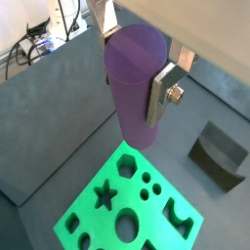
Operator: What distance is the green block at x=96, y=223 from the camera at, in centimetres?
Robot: approx. 32.3 cm
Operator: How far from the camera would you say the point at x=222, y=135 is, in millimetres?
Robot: approx. 452 mm
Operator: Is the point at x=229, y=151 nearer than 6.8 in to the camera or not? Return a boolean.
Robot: false
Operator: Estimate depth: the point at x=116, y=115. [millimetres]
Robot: approx. 518 mm
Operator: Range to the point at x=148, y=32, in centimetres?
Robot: approx. 12.7 cm
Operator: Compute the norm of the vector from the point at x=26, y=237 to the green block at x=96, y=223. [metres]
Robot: approx. 0.168 m
